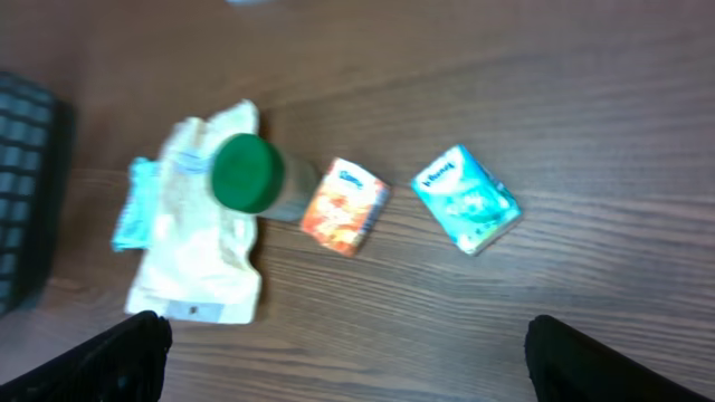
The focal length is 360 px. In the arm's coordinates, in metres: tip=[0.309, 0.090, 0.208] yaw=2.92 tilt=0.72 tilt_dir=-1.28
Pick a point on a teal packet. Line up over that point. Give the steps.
Teal packet: pixel (467, 199)
Spot straight below the gripper: (462, 289)
Gap right in the picture ≈ 0.010 m
Gap up in the picture ≈ 0.068 m
Picture right, in the arm's axes = (cos(yaw), sin(yaw)) = (cos(2.92), sin(2.92)) = (-0.976, 0.220)
Picture up, in the arm's axes = (-sin(yaw), cos(yaw)) = (-0.220, -0.976)
Move = gap right * picture right + gap up * picture up = 0.010 * (-0.976, 0.220) + 0.068 * (-0.220, -0.976) = (-0.025, -0.064) m
New position = tip + move = (0.309, 0.090) + (-0.025, -0.064) = (0.284, 0.026) m
Distance to move = sqrt((-0.025)^2 + (-0.064)^2) = 0.069 m
Lined up before the move (within 0.02 m)? 0.069 >= 0.02, so no
